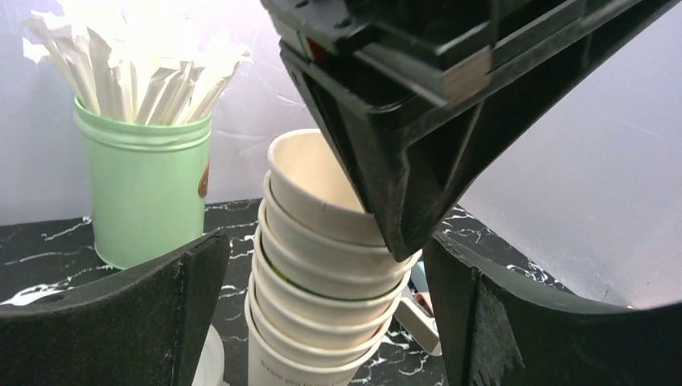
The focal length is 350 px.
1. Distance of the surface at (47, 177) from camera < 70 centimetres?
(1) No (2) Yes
2
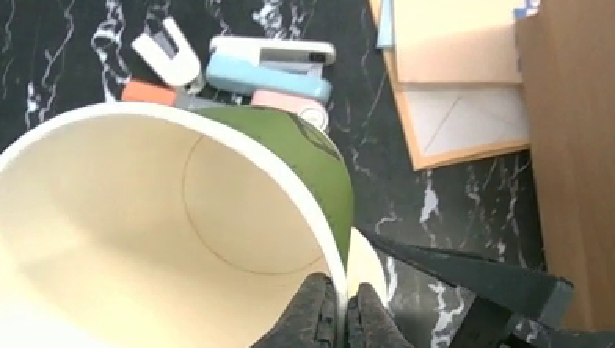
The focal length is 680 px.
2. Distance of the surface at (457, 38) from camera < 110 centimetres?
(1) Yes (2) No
1
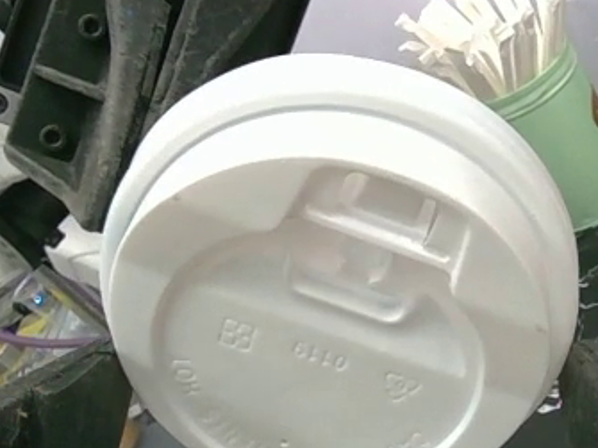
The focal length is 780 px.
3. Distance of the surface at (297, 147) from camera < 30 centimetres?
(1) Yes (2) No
1
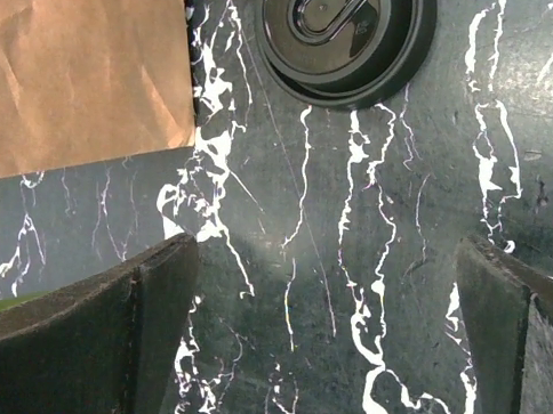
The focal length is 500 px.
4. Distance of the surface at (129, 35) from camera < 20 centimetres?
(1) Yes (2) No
2
